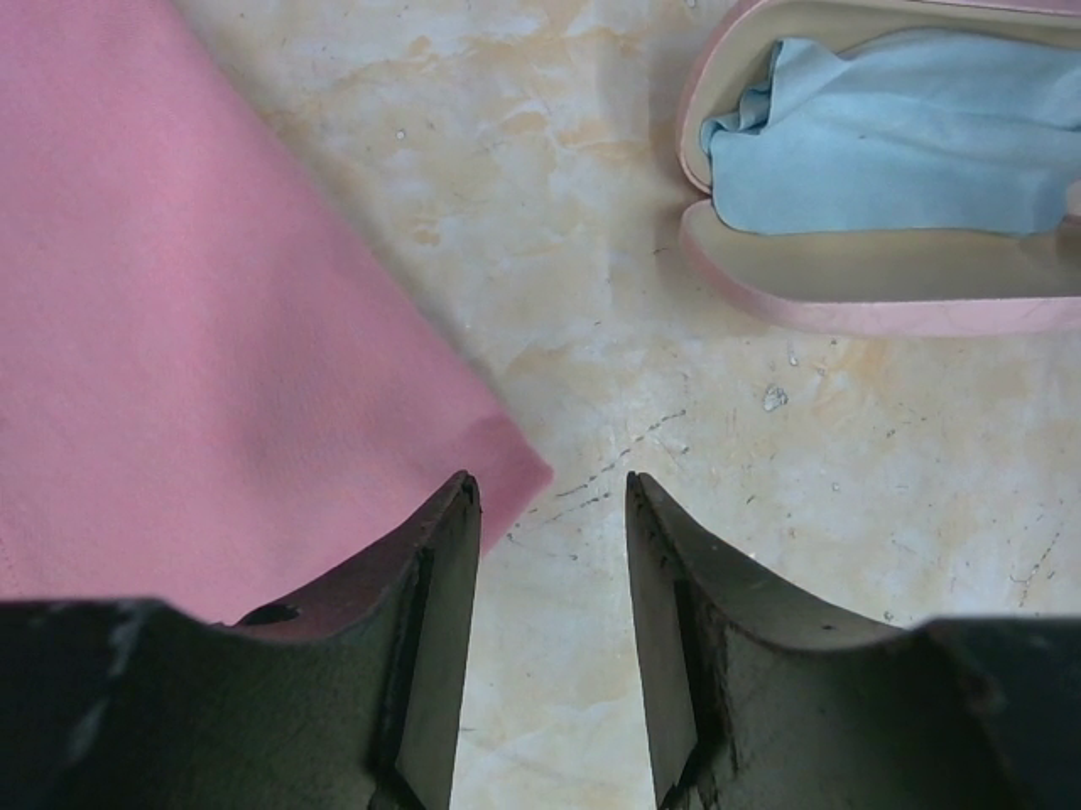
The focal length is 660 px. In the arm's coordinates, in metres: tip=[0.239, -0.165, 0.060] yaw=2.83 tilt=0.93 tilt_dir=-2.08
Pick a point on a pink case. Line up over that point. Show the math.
Pink case: pixel (884, 282)
Where the gripper would land: (527, 481)
Gap right in the image ≈ 0.107 m
Gap up in the image ≈ 0.057 m
Image right, in the arm's axes = (cos(yaw), sin(yaw)) = (cos(2.83), sin(2.83)) = (-0.952, 0.307)
Image up, in the arm's axes = (-sin(yaw), cos(yaw)) = (-0.307, -0.952)
Move = gap right × image right + gap up × image up = 0.107 × (-0.952, 0.307) + 0.057 × (-0.307, -0.952) = (-0.119, -0.021) m
Target = tip + move = (0.239, -0.165) + (-0.119, -0.021) = (0.120, -0.186) m
Distance to move = √((-0.119)² + (-0.021)²) = 0.121 m
Already lined up (within 0.02 m)? 0.121 ≥ 0.02, so no
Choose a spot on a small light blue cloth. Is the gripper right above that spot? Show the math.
Small light blue cloth: pixel (929, 127)
Where the gripper would land: (527, 481)
Gap right in the image ≈ 0.128 m
Gap up in the image ≈ 0.108 m
Image right, in the arm's axes = (cos(yaw), sin(yaw)) = (cos(2.83), sin(2.83)) = (-0.952, 0.307)
Image up, in the arm's axes = (-sin(yaw), cos(yaw)) = (-0.307, -0.952)
Move = gap right × image right + gap up × image up = 0.128 × (-0.952, 0.307) + 0.108 × (-0.307, -0.952) = (-0.155, -0.064) m
Target = tip + move = (0.239, -0.165) + (-0.155, -0.064) = (0.084, -0.229) m
Distance to move = √((-0.155)² + (-0.064)²) = 0.168 m
Lined up (within 0.02 m)? 0.168 ≥ 0.02, so no
